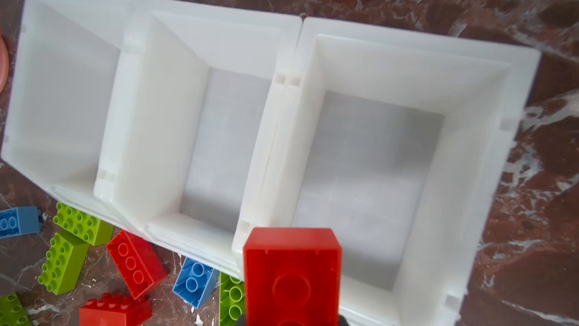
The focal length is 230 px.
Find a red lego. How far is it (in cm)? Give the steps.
Location: (142, 271)
Opposite edges: (119, 270), (153, 251)
Size in pixels = √((153 − 119)² + (270 − 251)²) = 39 px
Actual size ≈ 3.9 cm
Depth = focal length × actual size ÷ size in pixels = 230 × 3.9 ÷ 39 = 23.0 cm
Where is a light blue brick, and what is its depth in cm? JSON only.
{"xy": [197, 277], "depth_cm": 22.6}
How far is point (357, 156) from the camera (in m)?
0.203
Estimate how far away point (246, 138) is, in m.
0.229
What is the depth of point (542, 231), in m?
0.175
